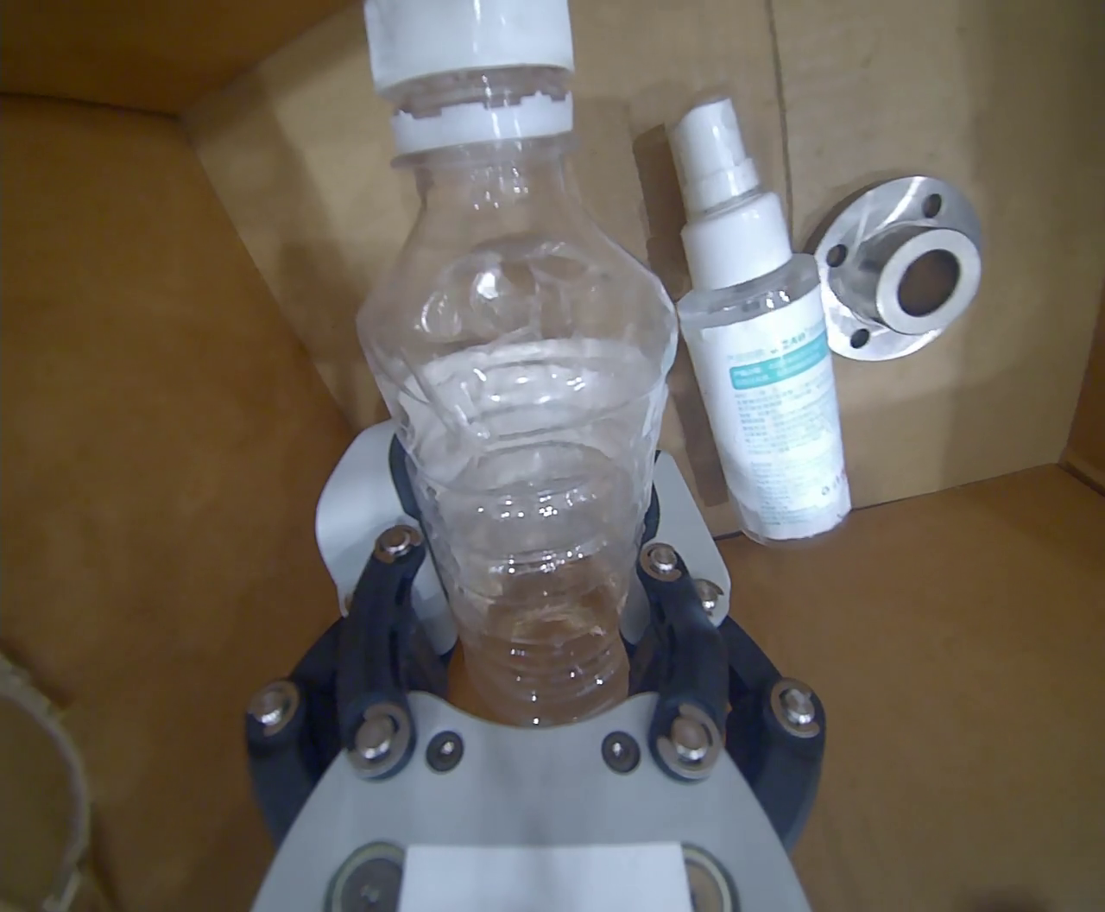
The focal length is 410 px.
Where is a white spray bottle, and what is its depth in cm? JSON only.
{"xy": [764, 380], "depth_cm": 10.9}
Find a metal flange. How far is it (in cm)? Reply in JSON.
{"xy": [902, 268], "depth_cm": 10.6}
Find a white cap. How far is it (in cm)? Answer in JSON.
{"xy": [468, 35], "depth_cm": 5.4}
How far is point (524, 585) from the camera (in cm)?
9.0
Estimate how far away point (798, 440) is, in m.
0.12
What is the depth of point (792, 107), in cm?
11.0
